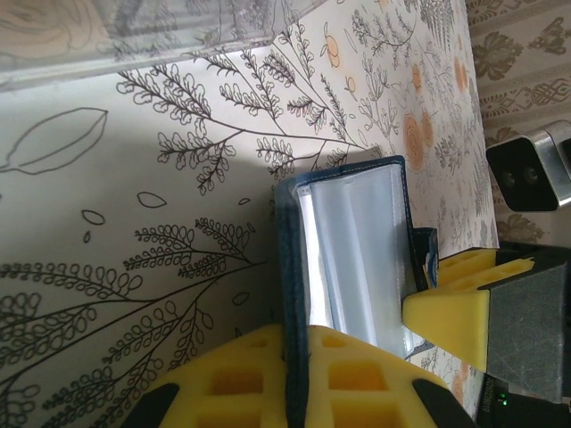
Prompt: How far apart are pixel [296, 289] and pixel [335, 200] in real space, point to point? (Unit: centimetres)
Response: roughly 5.3 cm

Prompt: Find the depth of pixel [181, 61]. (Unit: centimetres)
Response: roughly 8.7 cm

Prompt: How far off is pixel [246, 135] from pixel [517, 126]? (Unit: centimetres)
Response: roughly 56.4 cm

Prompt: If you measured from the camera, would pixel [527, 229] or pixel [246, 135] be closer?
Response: pixel [246, 135]

